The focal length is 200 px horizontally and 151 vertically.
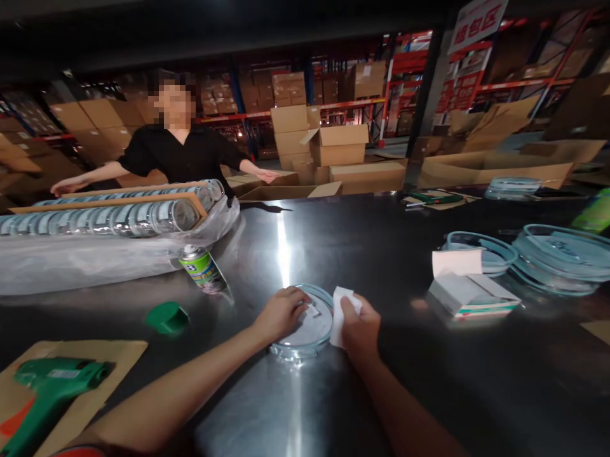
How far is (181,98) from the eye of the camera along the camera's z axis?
3.451ft

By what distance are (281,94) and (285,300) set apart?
7497 millimetres

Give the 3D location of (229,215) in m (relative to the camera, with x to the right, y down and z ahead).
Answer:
(-0.326, -0.076, 0.831)

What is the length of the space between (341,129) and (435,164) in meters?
0.98

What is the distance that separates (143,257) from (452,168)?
1864 mm

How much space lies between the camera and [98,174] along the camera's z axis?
88.0 centimetres

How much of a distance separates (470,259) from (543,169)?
4.788 ft

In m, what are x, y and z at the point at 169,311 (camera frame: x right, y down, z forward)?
(-0.291, 0.237, 0.412)

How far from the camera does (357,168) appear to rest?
197.0 cm

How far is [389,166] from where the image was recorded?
6.515 feet

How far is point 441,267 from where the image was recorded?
466 mm

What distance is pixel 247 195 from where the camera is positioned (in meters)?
2.27

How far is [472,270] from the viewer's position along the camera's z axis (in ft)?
1.56

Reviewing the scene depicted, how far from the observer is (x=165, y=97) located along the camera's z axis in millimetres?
940

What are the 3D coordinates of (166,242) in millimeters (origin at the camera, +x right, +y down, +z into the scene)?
(-407, 55, 555)

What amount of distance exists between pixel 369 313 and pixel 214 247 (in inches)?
23.44

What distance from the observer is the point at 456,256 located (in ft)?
1.52
